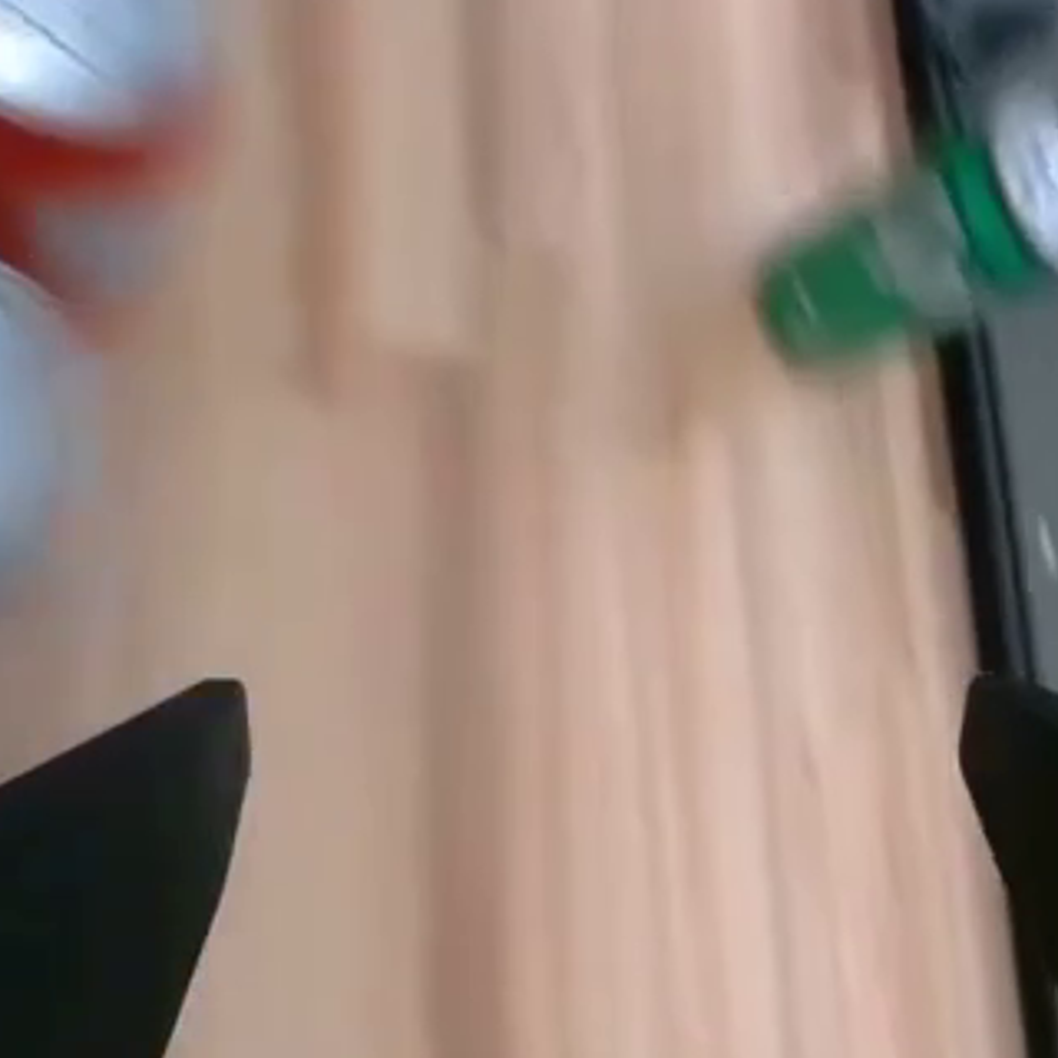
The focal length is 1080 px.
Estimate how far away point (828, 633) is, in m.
0.449
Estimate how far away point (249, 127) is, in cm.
36.7
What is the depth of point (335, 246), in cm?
37.4
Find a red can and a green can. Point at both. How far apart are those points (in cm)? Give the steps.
Red can: at (21, 57), depth ≈ 16.5 cm
Green can: at (983, 226), depth ≈ 36.8 cm
Difference across the image ≈ 24.0 cm
Depth difference = 36.8 − 16.5 = 20.3 cm
Distance = √(difference across the image² + depth difference²) = √(24.0² + 20.3²) = 31.4 cm
